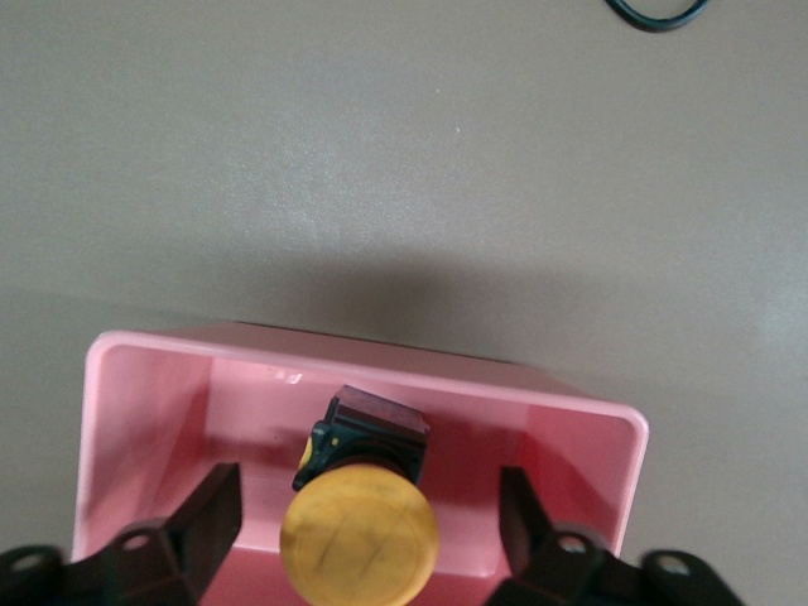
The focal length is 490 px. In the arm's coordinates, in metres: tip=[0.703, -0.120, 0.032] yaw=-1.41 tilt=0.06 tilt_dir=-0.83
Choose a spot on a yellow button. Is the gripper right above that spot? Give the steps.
Yellow button: pixel (359, 535)
Spot straight below the gripper: (374, 482)
Offset right in the picture ~ -0.004 m
Offset up in the picture ~ 0.009 m (measured in the arm's xy plane; from this camera angle, the point appears below the landing spot)
Picture right, in the arm's axes = (cos(yaw), sin(yaw)) = (cos(-1.41), sin(-1.41)) = (0.160, -0.987)
Picture up, in the arm's axes = (-sin(yaw), cos(yaw)) = (0.987, 0.160)
Move = offset right * picture right + offset up * picture up = -0.004 * (0.160, -0.987) + 0.009 * (0.987, 0.160) = (0.008, 0.005) m
Target = tip + move = (0.703, -0.120) + (0.008, 0.005) = (0.711, -0.115) m
Length of the move = sqrt(0.008**2 + 0.005**2) = 0.009 m
Lined up (within 0.02 m)? 0.009 < 0.02, so yes
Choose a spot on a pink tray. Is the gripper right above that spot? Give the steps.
Pink tray: pixel (140, 390)
Spot straight below the gripper: (374, 482)
Offset right in the picture ~ -0.066 m
Offset up in the picture ~ 0.038 m
Picture right, in the arm's axes = (cos(yaw), sin(yaw)) = (cos(-1.41), sin(-1.41)) = (0.160, -0.987)
Picture up, in the arm's axes = (-sin(yaw), cos(yaw)) = (0.987, 0.160)
Move = offset right * picture right + offset up * picture up = -0.066 * (0.160, -0.987) + 0.038 * (0.987, 0.160) = (0.027, 0.071) m
Target = tip + move = (0.703, -0.120) + (0.027, 0.071) = (0.730, -0.049) m
Length of the move = sqrt(0.027**2 + 0.071**2) = 0.076 m
Lined up (within 0.02 m)? 0.076 >= 0.02, so no
